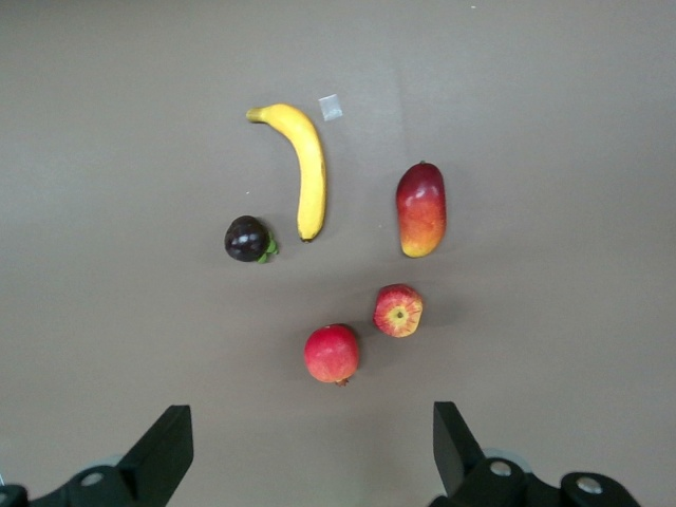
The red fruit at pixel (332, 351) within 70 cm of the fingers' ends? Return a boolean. true
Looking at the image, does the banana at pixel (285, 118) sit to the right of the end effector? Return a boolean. false
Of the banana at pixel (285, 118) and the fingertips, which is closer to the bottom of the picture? the fingertips
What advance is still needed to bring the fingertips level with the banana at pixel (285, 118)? approximately 38.0 cm
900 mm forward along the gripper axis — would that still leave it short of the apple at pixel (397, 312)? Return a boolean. false
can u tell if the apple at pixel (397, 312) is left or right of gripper right
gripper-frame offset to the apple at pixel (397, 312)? 8.3 cm to the right, then 4.0 cm down, then 36.5 cm forward
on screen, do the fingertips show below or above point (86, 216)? below
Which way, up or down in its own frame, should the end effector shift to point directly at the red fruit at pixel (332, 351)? down
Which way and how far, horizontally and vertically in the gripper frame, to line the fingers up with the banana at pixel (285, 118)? 6.2 cm to the left, then 20.8 cm up
